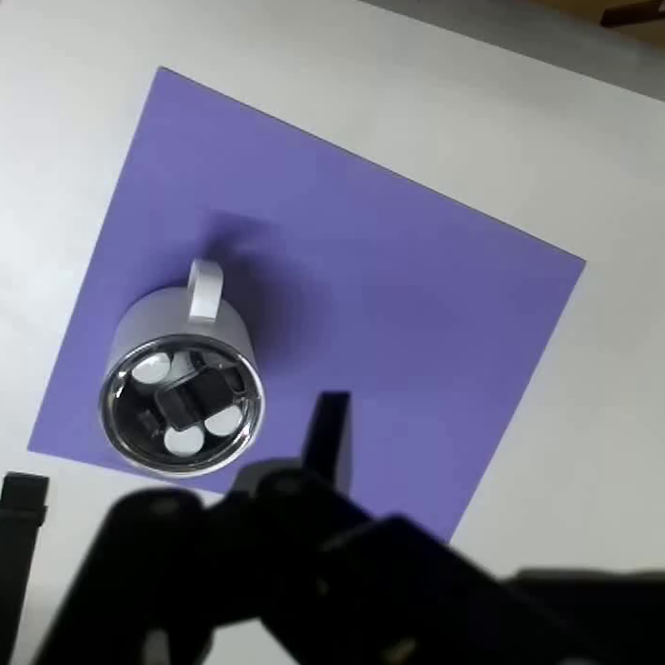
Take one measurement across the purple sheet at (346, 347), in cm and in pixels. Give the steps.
True span ≈ 32.6 cm
Endpoints: (92, 257), (515, 408)
Span in pixels = sqrt((515 - 92)^2 + (408 - 257)^2) = 449 px
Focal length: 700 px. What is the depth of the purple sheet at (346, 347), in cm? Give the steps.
Distance from the camera = focal length * true span / span in pixels = 700 * 32.6 / 449 = 50.8 cm
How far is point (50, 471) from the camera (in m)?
0.467
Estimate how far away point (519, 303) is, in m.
0.529
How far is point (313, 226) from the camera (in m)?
0.462
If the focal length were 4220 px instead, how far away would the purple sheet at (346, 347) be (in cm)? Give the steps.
Distance from the camera = focal length * true span / span in pixels = 4220 * 32.6 / 449 = 306.4 cm
